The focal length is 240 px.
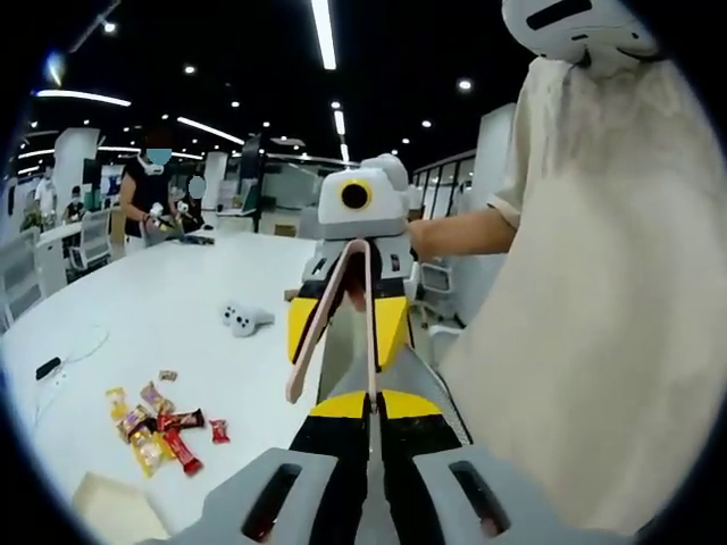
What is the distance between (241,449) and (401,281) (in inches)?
14.03

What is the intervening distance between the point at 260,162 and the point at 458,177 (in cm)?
373.4

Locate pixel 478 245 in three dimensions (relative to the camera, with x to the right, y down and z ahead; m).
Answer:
(0.182, -0.054, 0.364)

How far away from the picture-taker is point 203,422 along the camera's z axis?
0.28 m

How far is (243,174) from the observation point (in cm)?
173.3

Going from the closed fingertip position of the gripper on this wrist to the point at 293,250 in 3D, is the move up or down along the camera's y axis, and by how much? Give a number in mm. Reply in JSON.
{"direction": "up", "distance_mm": 221}

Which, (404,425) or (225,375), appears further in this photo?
(225,375)

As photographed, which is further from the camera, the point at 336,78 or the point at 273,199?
the point at 273,199

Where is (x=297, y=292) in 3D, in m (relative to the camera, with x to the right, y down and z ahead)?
(-0.242, 0.048, 0.800)

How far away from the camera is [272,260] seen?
3.782 feet

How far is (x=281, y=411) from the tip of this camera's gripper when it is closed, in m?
0.34

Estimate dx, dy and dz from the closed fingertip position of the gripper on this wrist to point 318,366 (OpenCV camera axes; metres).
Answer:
(-0.108, 0.147, 0.387)

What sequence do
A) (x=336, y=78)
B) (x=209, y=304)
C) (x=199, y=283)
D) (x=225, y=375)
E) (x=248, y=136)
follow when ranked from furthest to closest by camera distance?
(x=248, y=136), (x=336, y=78), (x=199, y=283), (x=209, y=304), (x=225, y=375)

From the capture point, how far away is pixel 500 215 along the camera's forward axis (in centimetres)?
34.3

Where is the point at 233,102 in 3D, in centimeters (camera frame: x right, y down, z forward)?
(-246.1, -321.9, 301.0)

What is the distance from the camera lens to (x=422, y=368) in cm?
26.4

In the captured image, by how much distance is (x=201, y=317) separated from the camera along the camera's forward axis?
1.854 ft

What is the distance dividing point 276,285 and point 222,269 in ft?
0.97

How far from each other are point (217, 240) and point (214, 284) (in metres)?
0.76

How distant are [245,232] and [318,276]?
182.3cm

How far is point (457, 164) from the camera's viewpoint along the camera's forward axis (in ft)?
13.67

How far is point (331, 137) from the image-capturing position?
4880 mm

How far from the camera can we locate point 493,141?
2143mm

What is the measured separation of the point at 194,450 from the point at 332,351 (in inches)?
17.49

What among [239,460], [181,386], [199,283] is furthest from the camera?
[199,283]

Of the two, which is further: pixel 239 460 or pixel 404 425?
pixel 239 460

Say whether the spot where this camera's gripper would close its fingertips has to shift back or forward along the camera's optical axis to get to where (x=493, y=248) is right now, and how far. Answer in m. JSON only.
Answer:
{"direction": "forward", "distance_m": 0.242}
